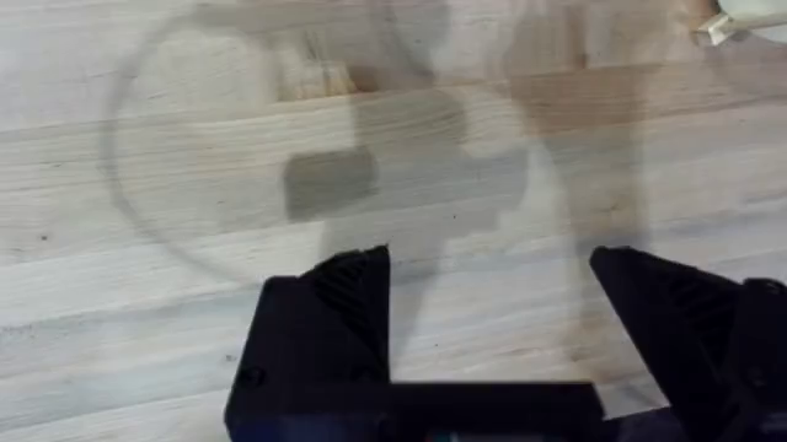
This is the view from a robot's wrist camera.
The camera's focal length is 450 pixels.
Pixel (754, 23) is 0.03m above the table.
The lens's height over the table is 0.34m.
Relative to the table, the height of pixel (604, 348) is 0.00m.
